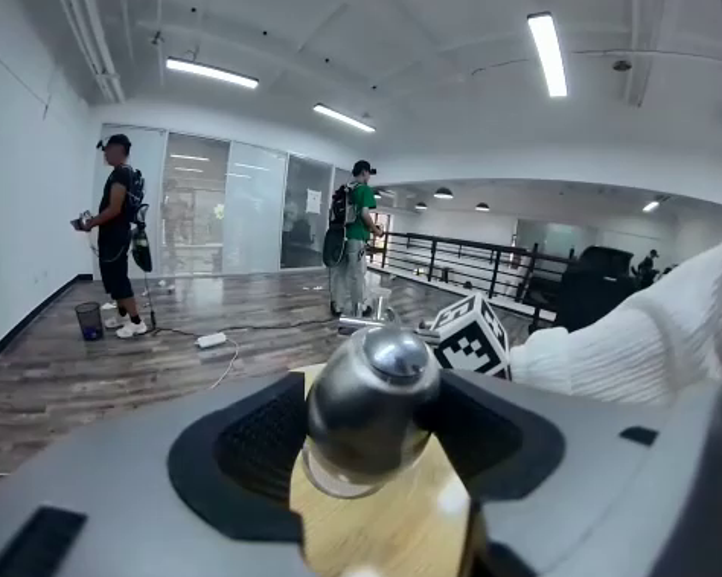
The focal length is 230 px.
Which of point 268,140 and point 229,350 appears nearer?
point 229,350

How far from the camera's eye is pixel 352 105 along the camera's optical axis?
12.441 feet

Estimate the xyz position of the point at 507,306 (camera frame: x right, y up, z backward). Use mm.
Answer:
(2409, -355, -3418)

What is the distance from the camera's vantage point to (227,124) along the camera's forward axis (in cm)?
305.7

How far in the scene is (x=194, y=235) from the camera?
335.2 cm

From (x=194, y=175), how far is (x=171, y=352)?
3.10m

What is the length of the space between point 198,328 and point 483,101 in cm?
521.9

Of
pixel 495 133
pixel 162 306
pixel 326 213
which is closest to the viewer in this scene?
pixel 162 306

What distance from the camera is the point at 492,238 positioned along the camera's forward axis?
5603mm

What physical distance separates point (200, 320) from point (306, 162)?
3.58m

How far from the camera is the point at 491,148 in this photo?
308.6cm

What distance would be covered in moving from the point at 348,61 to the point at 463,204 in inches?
176.62

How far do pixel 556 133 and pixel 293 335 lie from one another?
447.4 cm

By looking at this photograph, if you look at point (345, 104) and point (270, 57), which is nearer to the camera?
point (270, 57)

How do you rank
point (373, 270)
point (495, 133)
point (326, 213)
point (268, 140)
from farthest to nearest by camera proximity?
point (373, 270)
point (326, 213)
point (268, 140)
point (495, 133)

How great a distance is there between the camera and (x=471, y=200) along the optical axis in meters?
5.48

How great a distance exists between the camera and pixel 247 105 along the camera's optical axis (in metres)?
3.11

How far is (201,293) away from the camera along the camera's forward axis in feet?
9.29

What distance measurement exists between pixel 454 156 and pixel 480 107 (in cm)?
100.7

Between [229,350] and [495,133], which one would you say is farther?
[495,133]

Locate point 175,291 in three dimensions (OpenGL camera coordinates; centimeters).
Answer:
(-255.2, -11.2, -271.8)

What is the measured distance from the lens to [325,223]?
15.692 feet

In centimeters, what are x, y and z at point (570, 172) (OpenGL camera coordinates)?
(303.9, 157.3, -232.6)
